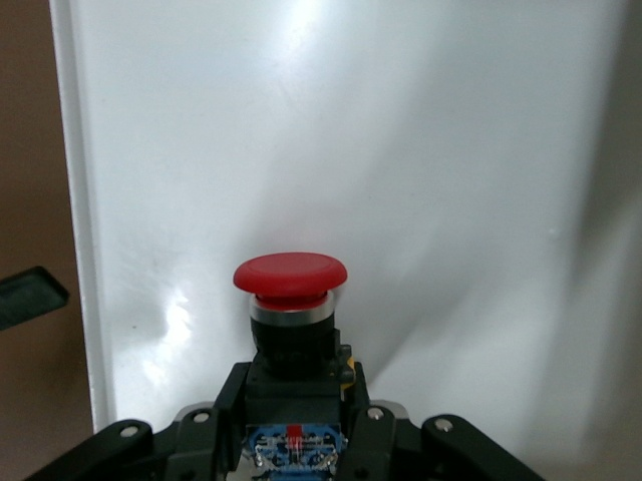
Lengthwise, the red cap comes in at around 3.9 cm.
